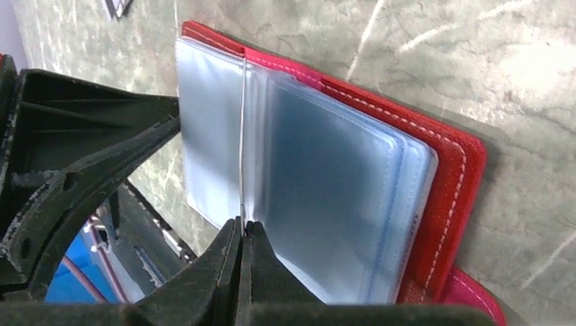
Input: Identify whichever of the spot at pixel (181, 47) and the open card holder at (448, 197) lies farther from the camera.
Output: the spot at pixel (181, 47)
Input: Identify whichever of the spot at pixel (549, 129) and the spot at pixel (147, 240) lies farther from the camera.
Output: the spot at pixel (147, 240)
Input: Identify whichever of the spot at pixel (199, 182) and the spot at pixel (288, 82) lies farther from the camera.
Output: the spot at pixel (199, 182)
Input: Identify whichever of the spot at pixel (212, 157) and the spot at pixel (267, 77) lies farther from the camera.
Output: the spot at pixel (212, 157)
